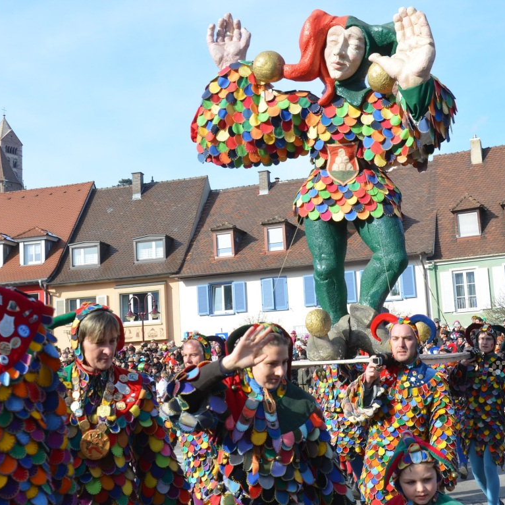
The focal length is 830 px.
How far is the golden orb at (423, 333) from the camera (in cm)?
623.4
